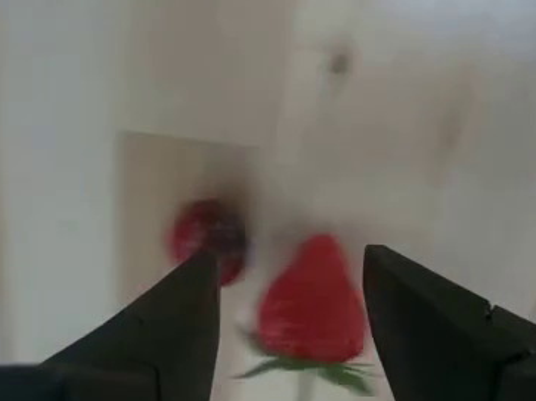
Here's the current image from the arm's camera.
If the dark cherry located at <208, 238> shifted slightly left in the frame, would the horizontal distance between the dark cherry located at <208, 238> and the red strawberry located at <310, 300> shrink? no
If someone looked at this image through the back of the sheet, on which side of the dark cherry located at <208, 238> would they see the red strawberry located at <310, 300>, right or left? left
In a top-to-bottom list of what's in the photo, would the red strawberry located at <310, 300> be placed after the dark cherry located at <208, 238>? yes
